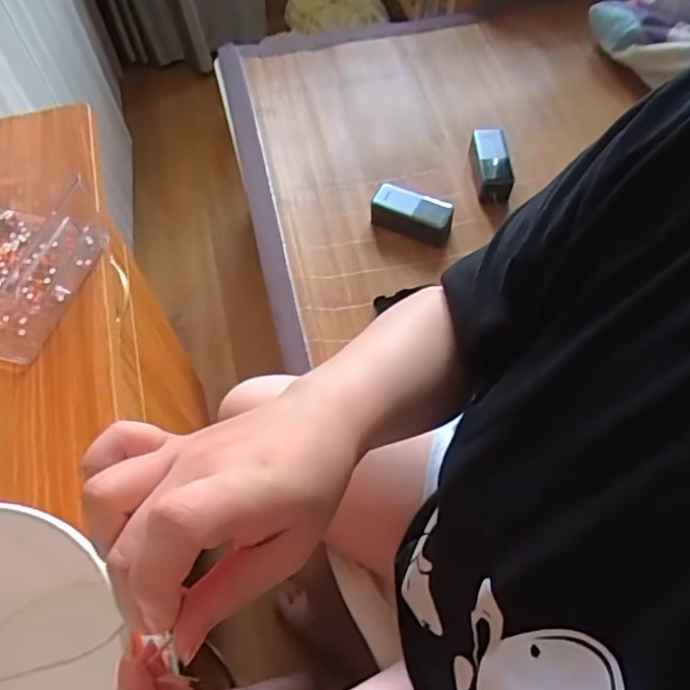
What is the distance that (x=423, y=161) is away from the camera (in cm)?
105.0

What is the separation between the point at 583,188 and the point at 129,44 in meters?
1.743

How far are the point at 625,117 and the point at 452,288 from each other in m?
0.160

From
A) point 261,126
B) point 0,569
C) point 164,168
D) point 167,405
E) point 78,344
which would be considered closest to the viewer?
point 0,569

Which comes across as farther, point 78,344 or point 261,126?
point 261,126

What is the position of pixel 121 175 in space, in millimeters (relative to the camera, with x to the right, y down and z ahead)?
(-523, -397, 1381)

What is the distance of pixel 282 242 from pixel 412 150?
1.007 feet

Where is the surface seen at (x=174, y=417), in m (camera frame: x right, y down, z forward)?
(-0.225, 0.096, 0.779)

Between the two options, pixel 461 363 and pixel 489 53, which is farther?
pixel 489 53

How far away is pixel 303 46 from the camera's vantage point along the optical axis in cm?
123.4

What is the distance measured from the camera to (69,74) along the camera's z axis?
113.6 centimetres

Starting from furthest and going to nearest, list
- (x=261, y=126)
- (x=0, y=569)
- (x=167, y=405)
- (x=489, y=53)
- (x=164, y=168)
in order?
(x=164, y=168)
(x=489, y=53)
(x=261, y=126)
(x=167, y=405)
(x=0, y=569)

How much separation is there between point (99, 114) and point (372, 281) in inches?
30.48

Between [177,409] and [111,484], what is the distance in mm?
599

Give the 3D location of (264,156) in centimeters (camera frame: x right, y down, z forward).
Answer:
(-14.0, -32.7, 102.7)

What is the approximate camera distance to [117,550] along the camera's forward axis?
21.6 centimetres

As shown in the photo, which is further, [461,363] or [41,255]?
[41,255]

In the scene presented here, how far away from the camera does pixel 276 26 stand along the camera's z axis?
75.93 inches

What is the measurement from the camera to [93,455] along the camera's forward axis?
24.5 centimetres

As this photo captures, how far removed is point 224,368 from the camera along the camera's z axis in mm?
1339

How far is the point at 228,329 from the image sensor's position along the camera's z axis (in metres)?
1.347

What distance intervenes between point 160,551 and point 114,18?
1.730 meters

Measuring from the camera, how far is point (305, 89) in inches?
44.95
